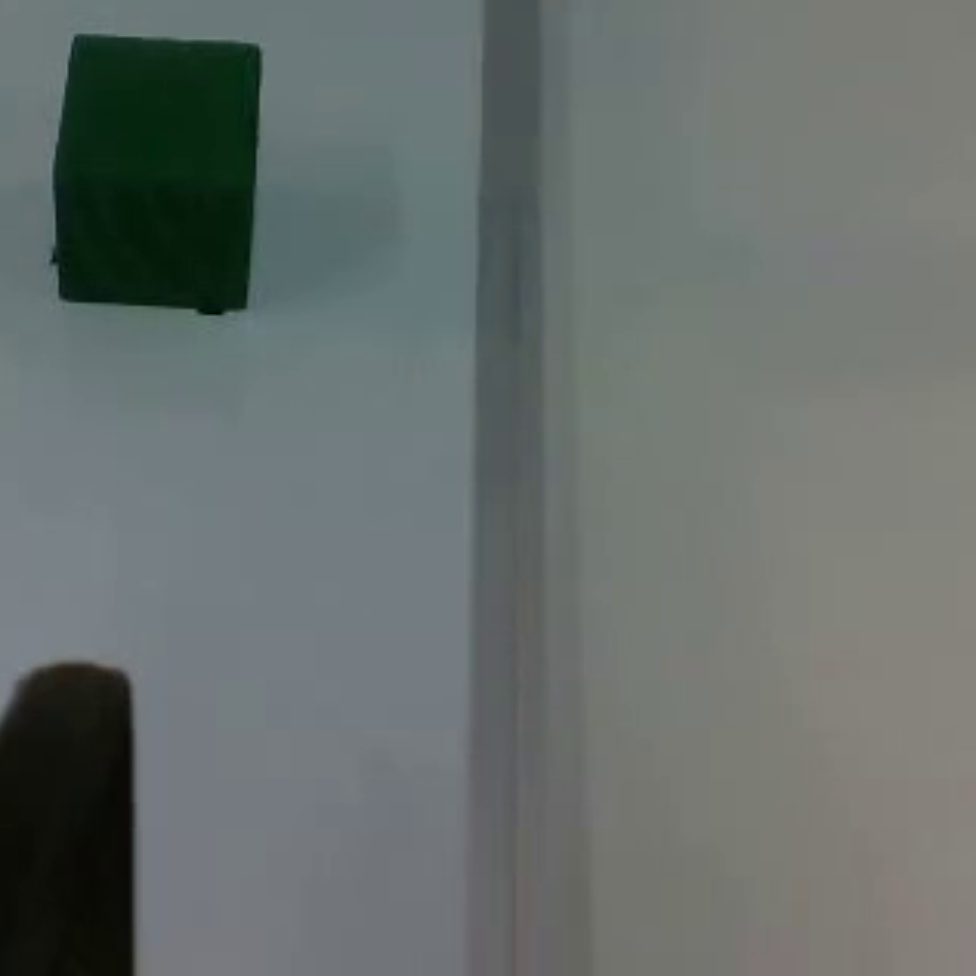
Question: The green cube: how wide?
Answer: About 4.8 centimetres.

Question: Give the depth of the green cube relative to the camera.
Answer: Maybe 44.7 centimetres.

